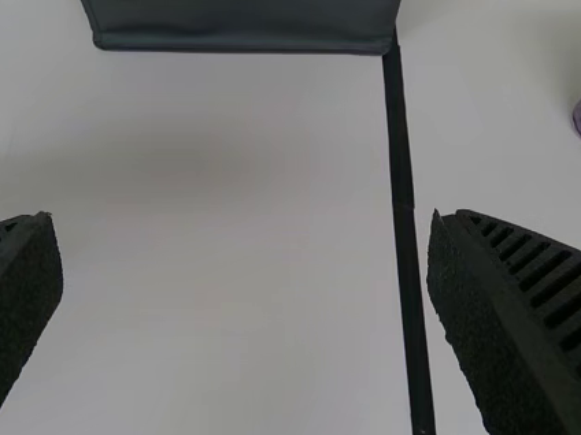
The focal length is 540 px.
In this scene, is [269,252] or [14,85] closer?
[269,252]

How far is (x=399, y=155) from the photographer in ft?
1.619

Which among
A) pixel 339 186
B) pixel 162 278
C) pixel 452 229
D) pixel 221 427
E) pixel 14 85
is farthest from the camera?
pixel 14 85

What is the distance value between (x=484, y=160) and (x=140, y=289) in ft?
1.066

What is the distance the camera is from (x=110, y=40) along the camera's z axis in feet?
1.705

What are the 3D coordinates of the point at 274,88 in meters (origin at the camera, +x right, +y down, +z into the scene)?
(-0.015, -0.126, 0.518)

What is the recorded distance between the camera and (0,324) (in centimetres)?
8.9

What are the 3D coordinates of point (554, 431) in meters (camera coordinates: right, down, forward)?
(0.032, 0.026, 0.067)

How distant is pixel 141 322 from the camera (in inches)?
17.01

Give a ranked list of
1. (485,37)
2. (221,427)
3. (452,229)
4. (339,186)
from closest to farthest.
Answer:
1. (452,229)
2. (221,427)
3. (339,186)
4. (485,37)

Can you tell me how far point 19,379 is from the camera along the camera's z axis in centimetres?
41.2

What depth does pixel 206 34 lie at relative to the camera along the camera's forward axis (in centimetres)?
51.8

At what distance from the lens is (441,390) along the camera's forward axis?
0.418m

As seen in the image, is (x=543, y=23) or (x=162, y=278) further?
(x=543, y=23)

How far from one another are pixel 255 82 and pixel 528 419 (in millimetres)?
477

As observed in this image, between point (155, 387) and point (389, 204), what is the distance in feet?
0.803

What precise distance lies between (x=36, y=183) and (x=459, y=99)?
1.321 feet

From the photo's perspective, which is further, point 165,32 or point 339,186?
point 165,32

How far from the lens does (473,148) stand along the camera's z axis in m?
0.499

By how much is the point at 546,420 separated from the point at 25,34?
23.48 inches

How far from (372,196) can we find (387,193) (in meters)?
0.014

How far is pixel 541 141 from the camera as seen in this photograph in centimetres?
50.4

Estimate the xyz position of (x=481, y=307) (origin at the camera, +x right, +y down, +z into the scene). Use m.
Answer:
(0.032, 0.015, 0.090)
